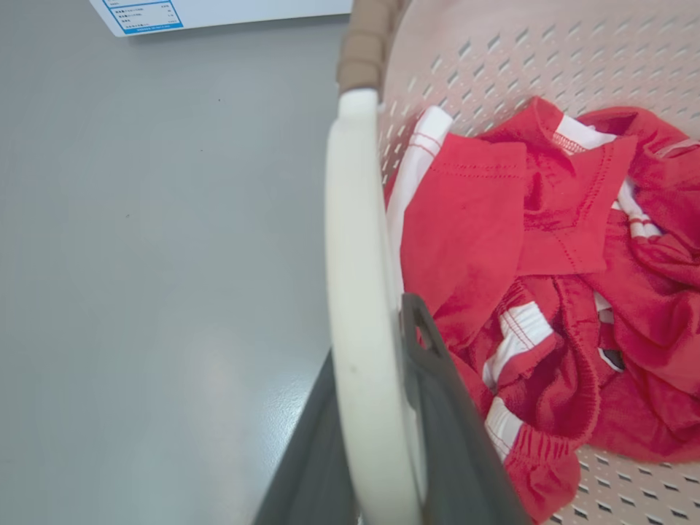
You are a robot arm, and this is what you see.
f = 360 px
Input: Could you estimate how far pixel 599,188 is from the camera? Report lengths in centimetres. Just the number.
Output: 16.9
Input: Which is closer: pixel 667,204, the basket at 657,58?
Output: basket at 657,58
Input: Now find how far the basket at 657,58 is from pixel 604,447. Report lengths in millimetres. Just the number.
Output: 187
